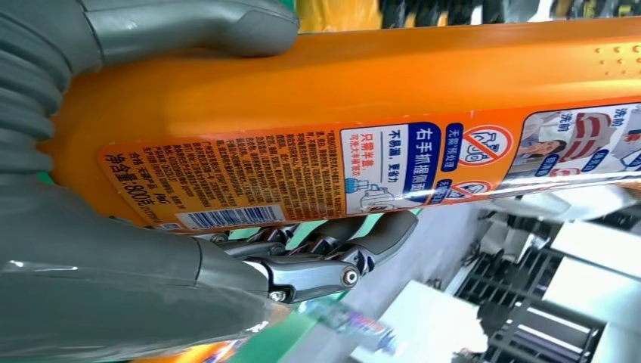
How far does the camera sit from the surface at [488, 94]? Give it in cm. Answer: 10.2
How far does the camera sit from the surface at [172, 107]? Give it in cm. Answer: 9.9
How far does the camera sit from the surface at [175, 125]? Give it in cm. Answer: 10.0
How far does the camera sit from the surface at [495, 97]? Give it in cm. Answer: 10.3
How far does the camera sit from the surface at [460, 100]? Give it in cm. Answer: 10.2
